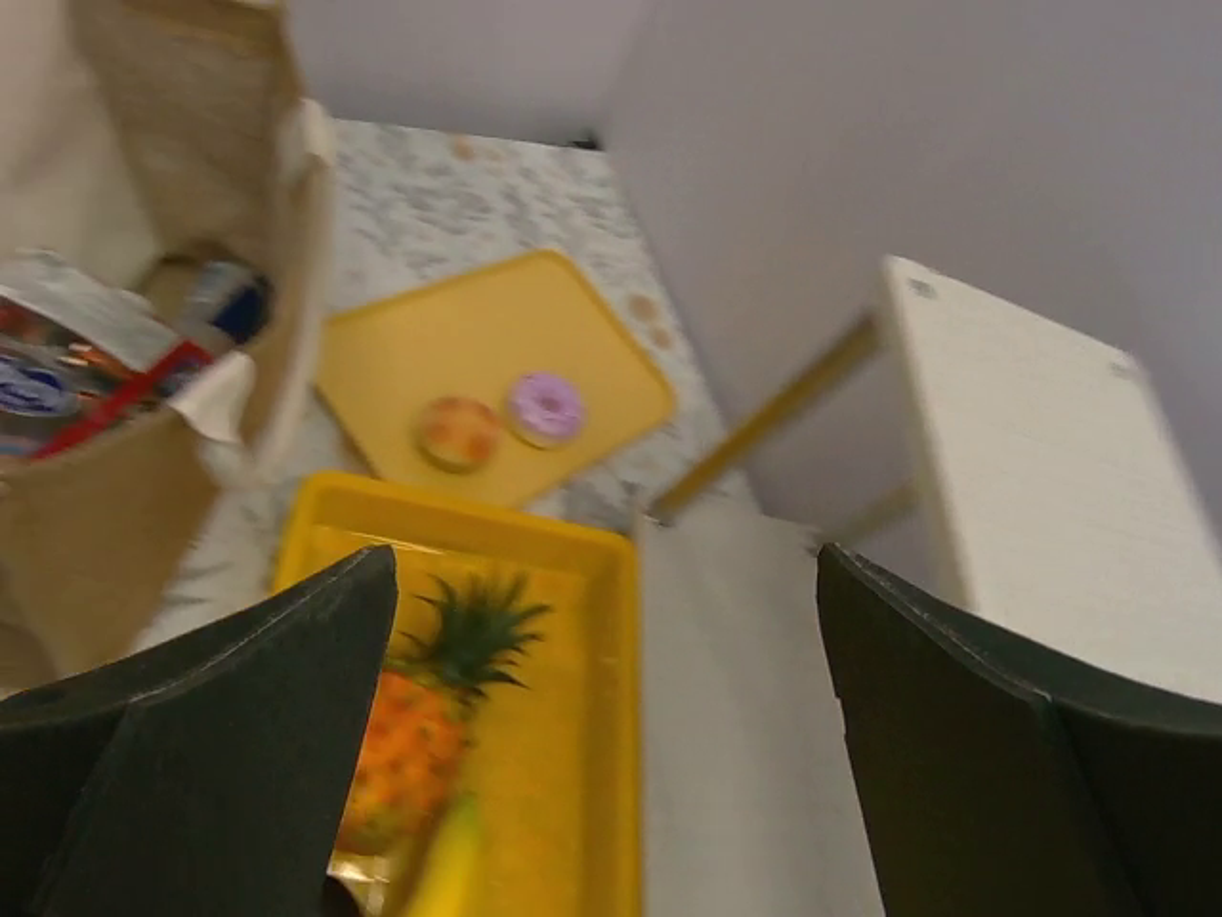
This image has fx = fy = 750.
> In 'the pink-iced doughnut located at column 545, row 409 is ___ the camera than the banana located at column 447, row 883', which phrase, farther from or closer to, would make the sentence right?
Farther from.
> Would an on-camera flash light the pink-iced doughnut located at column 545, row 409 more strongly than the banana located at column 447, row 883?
No.
